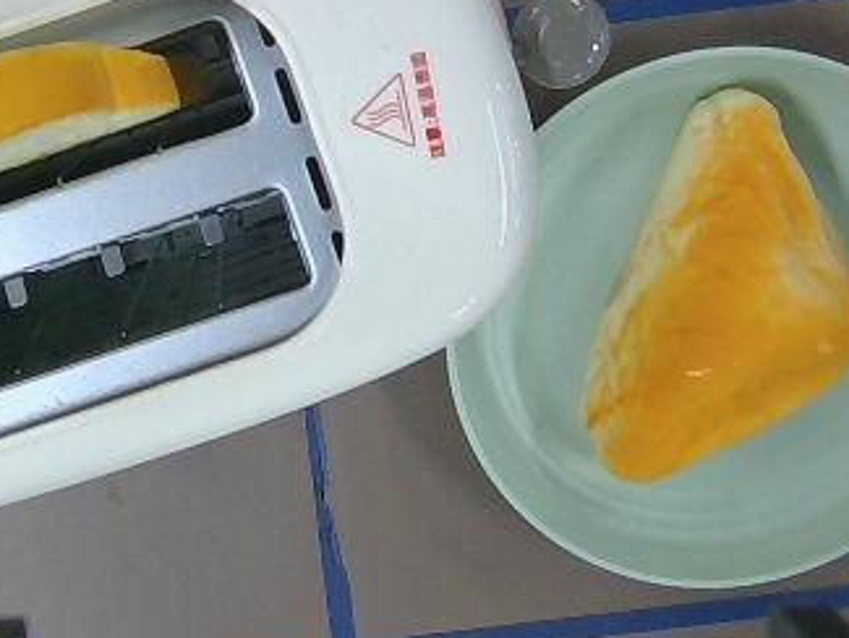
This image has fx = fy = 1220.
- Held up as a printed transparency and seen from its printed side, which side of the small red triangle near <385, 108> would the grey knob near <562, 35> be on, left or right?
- Right.
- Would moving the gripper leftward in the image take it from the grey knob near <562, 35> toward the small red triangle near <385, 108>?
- Yes.
